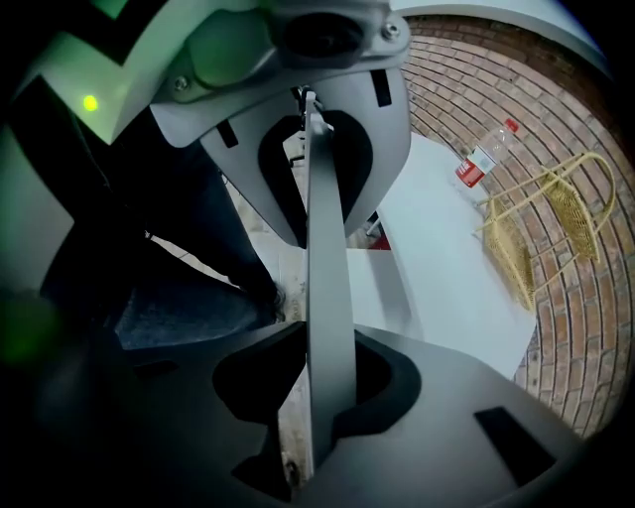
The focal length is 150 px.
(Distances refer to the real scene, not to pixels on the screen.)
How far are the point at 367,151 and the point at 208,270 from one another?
113.1cm

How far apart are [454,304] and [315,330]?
0.232 meters

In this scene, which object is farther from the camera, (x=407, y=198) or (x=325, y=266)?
(x=407, y=198)

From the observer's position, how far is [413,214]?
0.766 feet

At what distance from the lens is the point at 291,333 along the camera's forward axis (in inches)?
3.42

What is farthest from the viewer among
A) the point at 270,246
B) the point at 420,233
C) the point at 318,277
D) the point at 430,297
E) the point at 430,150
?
the point at 270,246

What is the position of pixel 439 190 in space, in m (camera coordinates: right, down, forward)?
(0.285, -0.145, 0.286)

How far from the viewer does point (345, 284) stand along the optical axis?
7.3 centimetres

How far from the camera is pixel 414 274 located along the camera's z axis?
7.26 inches

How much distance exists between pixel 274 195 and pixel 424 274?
0.700 feet

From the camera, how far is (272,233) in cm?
101.2

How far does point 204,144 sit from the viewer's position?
0.170 ft

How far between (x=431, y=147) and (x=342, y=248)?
0.687 m

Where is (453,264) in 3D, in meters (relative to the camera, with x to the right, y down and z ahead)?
(0.225, 0.020, 0.200)

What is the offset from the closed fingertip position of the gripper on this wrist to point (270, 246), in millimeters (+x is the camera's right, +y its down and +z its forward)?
(-315, -91, 867)

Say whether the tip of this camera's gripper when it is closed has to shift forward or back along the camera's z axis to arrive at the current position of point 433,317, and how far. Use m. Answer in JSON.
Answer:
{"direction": "forward", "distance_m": 0.053}

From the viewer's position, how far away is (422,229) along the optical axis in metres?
0.222

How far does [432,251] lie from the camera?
0.673 feet

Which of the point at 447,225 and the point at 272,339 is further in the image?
the point at 447,225

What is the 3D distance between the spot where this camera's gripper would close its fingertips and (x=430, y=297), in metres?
0.171

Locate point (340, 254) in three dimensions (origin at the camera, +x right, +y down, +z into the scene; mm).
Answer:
(11, 1, 77)

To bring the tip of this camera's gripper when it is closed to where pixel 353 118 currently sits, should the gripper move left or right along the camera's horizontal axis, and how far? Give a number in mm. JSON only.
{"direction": "right", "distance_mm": 21}

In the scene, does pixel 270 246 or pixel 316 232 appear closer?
pixel 316 232

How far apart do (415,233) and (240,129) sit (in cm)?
25.2

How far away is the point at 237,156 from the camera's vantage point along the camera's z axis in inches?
2.38

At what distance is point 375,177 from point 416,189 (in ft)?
0.926

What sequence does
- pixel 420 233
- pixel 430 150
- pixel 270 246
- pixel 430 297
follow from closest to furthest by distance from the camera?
pixel 430 297, pixel 420 233, pixel 430 150, pixel 270 246
